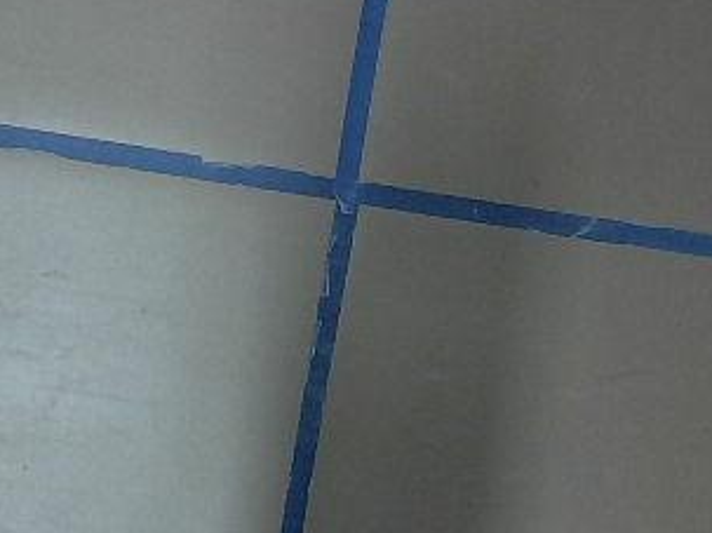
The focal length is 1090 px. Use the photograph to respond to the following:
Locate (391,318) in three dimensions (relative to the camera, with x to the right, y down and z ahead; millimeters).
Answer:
(15, 22, 474)

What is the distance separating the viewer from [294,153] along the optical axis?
459mm

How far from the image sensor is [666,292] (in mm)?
484

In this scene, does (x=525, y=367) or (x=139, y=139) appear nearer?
(x=139, y=139)

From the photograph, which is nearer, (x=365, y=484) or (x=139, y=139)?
(x=139, y=139)

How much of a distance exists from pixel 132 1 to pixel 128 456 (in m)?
0.196

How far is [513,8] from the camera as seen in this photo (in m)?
0.459

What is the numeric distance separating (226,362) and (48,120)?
0.421 feet

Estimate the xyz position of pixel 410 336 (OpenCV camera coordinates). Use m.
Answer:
(0.023, 0.030, 0.476)

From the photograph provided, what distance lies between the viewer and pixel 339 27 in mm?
453

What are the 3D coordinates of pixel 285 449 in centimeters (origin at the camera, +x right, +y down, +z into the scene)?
(-3.1, 8.0, 47.8)

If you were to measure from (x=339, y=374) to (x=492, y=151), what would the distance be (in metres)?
0.116

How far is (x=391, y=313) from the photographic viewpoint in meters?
0.473

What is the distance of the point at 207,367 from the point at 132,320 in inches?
1.51

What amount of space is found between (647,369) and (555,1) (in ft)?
0.541

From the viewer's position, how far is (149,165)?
453 millimetres

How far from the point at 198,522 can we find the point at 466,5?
251 millimetres

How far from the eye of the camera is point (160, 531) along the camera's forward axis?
1.566 ft

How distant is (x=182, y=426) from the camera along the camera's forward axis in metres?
0.471

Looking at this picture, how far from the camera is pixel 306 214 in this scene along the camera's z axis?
1.519 ft
